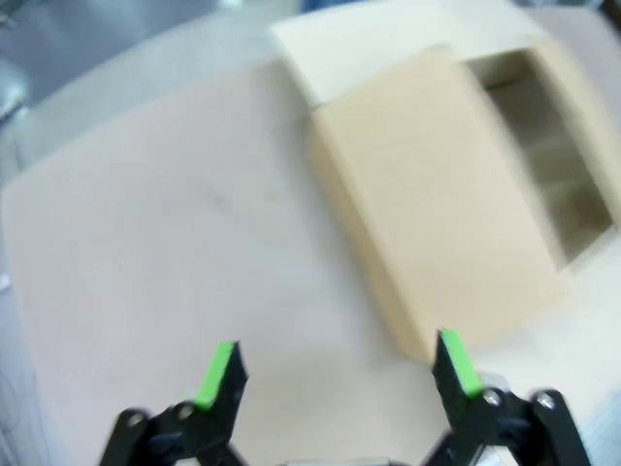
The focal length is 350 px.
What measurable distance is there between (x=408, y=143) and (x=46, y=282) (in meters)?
0.441

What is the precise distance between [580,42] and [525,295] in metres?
0.653

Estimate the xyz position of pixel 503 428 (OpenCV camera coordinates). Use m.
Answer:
(0.055, 0.054, 0.080)

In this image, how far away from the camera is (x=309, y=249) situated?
385 millimetres

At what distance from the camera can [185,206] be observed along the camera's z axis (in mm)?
384

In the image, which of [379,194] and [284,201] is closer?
[379,194]

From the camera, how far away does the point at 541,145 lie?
43.6cm

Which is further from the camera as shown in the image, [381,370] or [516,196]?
[381,370]

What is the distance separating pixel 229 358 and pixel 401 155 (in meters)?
0.230

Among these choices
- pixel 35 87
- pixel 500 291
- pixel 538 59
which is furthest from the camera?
pixel 35 87

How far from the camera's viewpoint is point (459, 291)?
274mm

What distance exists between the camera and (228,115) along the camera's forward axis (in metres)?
0.411

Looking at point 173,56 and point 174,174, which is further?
point 173,56

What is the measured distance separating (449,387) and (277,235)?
0.294 metres

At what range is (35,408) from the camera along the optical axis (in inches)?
12.34

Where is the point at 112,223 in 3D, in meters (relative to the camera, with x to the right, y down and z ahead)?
(-0.236, -0.017, 0.373)

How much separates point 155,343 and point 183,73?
1271 millimetres

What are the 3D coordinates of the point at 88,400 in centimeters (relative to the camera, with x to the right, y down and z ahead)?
(-26.2, 19.1, 32.6)

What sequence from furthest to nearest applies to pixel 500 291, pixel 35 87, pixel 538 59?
pixel 35 87
pixel 538 59
pixel 500 291

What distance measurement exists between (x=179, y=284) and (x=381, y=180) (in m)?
0.239

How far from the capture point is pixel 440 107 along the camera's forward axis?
288mm

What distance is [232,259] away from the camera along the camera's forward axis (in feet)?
1.233

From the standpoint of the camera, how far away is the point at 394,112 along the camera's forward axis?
0.293 metres
